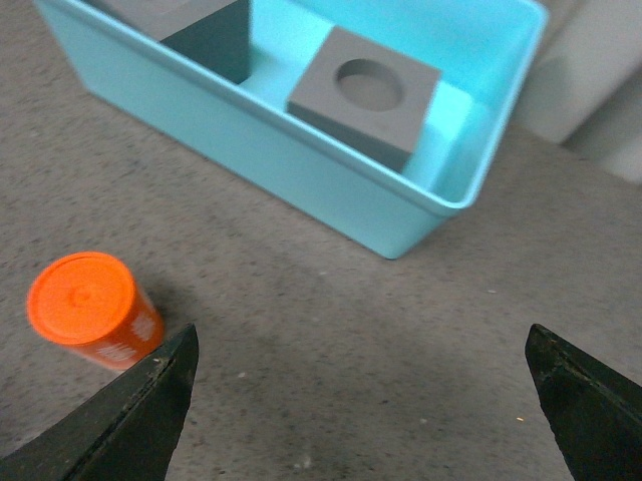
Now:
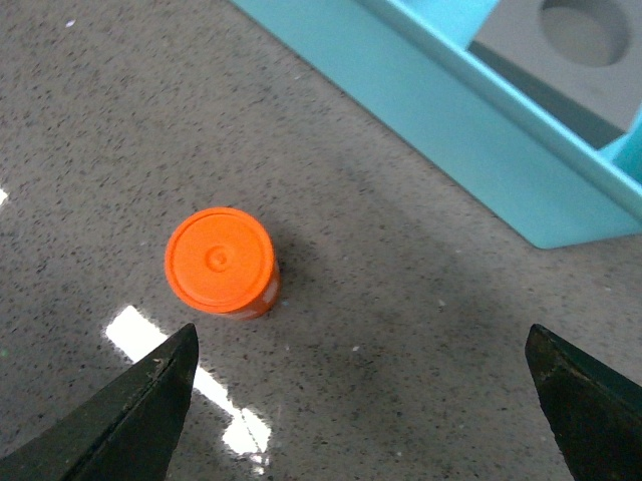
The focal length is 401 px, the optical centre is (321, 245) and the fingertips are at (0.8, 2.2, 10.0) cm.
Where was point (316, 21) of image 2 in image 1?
[167, 101]
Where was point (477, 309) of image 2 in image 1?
[347, 318]
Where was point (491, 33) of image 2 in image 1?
[301, 96]
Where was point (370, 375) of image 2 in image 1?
[259, 396]
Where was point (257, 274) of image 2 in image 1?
[119, 304]
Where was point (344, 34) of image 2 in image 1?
[190, 109]
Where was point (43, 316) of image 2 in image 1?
out of view
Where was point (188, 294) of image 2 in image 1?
[52, 331]
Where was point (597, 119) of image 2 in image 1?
[390, 147]
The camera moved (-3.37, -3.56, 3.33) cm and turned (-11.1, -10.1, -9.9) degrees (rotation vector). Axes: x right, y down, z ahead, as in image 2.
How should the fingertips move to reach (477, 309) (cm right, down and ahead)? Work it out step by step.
Same point in image 1: (347, 318)
Lens distortion: small
Corrected for the turn = (347, 318) rotated by (11.1, 10.1, 9.9) degrees = (412, 250)
Disparity in x = 412 − 477 = -65 px
Pixels from centre = 412 − 321 = 91 px
Depth = (focal length × move right − pixels from centre × move ahead) / disparity = (401 × (-3.37) − 91 × 3.33) / (-65) = (-1351.37 − 303.03) / (-65) = -1654.4 / (-65) = 25.5 cm
Right of the camera = (x − centre x) × depth / focal length = (477 − 321) × 25.5 / 401 = 9.9 cm
Down from the camera = (y − centre y) × depth / focal length = (309 − 245) × 25.5 / 401 = 4.1 cm
Offset = (right, down, depth) − fingertips = (9.9, 4.1, 25.5) − (0.8, 2.2, 10.0) = (9.1, 1.9, 15.5) cm
Between the fingers? no
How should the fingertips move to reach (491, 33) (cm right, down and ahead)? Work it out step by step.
Same point in image 1: (301, 96)
Lens distortion: small
Corrected for the turn = (301, 96) rotated by (11.1, 10.1, 9.9) degrees = (410, 2)
Disparity in x = 410 − 491 = -81 px
Pixels from centre = 410 − 321 = 89 px
Depth = (focal length × move right − pixels from centre × move ahead) / disparity = (401 × (-3.37) − 89 × 3.33) / (-81) = (-1351.37 − 296.37) / (-81) = -1647.74 / (-81) = 20.3 cm
Right of the camera = (x − centre x) × depth / focal length = (491 − 321) × 20.3 / 401 = 8.6 cm
Down from the camera = (y − centre y) × depth / focal length = (33 − 245) × 20.3 / 401 = -10.7 cm
Offset = (right, down, depth) − fingertips = (8.6, -10.7, 20.3) − (0.8, 2.2, 10.0) = (7.8, -12.9, 10.3) cm
Between the fingers? no
